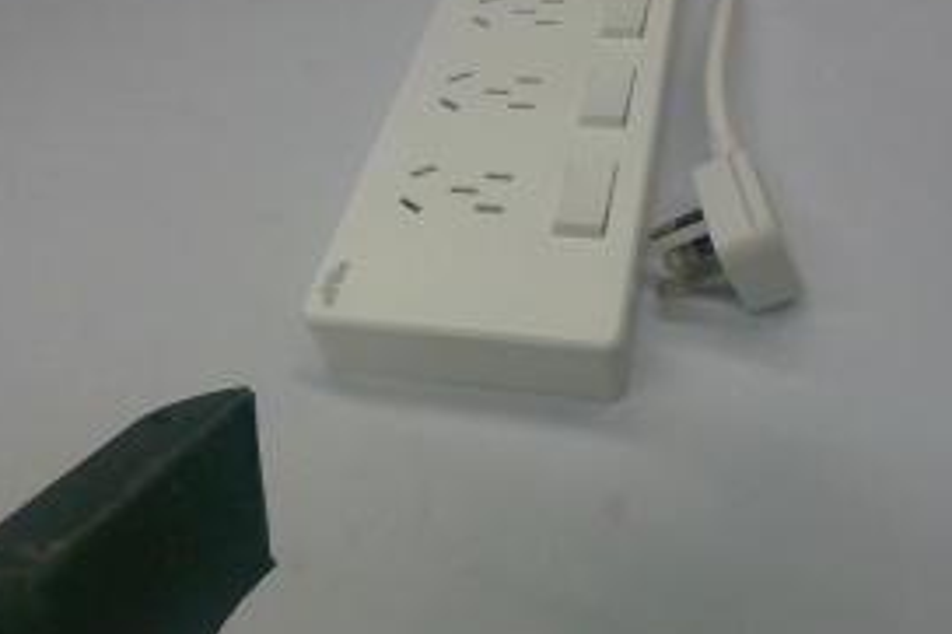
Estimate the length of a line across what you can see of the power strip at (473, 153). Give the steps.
Actual span ≈ 8.5 cm
Opposite edges: (375, 141), (649, 177)
Span in pixels = √((649 − 375)² + (177 − 141)²) = 276 px
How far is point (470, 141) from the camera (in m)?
0.23
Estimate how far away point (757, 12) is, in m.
0.29
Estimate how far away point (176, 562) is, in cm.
7.4
